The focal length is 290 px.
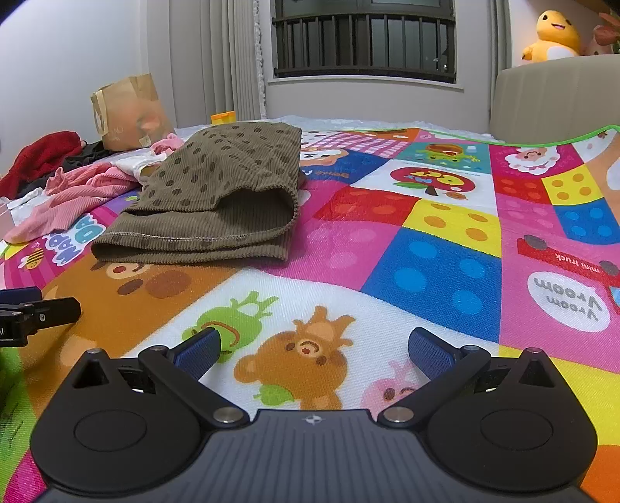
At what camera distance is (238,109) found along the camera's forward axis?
2.059 metres

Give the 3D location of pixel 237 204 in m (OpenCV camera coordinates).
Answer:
(-0.067, -0.051, 0.248)

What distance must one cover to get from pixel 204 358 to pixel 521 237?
29.6 cm

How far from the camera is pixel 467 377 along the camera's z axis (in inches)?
2.56

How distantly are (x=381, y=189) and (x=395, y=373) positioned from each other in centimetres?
26.3

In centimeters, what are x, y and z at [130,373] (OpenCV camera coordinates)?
(-5.6, 3.4, 7.0)

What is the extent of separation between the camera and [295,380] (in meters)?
0.133

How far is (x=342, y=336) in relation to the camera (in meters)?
0.156

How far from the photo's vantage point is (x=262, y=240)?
226mm

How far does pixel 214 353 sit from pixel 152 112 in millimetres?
1216

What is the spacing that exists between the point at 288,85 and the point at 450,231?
7.172ft

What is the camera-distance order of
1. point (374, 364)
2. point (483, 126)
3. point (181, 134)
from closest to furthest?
point (374, 364) → point (181, 134) → point (483, 126)

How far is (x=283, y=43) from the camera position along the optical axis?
183.6 cm

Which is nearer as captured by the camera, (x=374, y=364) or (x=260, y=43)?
(x=374, y=364)

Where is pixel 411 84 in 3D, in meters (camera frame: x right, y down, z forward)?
(0.692, -1.247, 1.680)

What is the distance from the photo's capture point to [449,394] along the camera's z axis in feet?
0.193

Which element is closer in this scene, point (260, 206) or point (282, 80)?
point (260, 206)

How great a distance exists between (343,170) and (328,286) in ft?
0.905

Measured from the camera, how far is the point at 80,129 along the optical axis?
1.068 meters

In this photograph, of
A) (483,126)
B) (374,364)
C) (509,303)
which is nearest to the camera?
(374,364)

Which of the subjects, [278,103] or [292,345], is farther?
[278,103]

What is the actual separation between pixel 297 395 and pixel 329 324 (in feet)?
0.164

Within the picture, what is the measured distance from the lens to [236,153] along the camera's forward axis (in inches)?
9.84
